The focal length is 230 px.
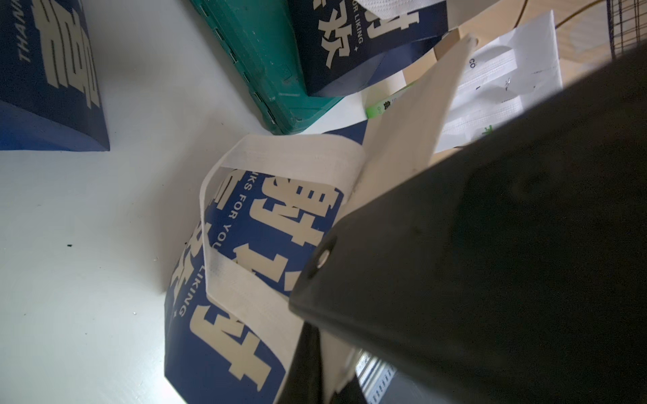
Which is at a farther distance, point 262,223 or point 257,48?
point 257,48

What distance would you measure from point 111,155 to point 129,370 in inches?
7.98

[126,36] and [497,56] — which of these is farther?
[497,56]

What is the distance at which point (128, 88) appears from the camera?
23.2 centimetres

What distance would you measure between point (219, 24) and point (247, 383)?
0.322 m

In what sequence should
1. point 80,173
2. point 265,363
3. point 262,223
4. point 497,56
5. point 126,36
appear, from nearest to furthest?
point 265,363
point 262,223
point 80,173
point 126,36
point 497,56

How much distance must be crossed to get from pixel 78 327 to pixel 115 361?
0.047 m

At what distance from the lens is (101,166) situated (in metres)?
0.219

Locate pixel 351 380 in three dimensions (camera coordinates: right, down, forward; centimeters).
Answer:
(0.8, 4.7, 6.3)

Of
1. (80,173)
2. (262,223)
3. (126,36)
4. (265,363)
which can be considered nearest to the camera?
(265,363)

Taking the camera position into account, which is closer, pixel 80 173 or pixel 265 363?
pixel 265 363

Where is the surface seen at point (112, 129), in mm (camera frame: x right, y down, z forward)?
(-209, -67, 224)

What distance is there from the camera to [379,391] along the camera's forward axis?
1.466 ft

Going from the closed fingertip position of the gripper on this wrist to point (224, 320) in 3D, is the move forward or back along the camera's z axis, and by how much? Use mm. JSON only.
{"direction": "forward", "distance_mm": 64}

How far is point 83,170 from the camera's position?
211mm

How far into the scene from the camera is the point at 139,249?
234 mm

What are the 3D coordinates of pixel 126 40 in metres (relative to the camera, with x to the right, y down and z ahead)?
(-0.203, -0.156, 0.232)

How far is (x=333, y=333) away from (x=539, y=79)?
0.402 metres

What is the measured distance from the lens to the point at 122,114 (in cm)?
22.9

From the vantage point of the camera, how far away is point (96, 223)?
21.5 centimetres

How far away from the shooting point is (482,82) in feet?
1.062

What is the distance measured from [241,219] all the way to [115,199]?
0.140 meters

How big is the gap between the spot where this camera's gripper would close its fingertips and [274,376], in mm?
62

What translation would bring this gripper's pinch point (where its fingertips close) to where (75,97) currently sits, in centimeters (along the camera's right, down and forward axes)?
(-17.6, -12.0, 6.5)

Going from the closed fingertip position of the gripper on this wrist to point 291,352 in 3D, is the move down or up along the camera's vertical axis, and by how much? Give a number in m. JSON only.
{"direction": "down", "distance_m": 0.029}

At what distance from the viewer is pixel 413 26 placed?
201 millimetres

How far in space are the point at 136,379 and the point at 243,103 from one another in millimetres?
315
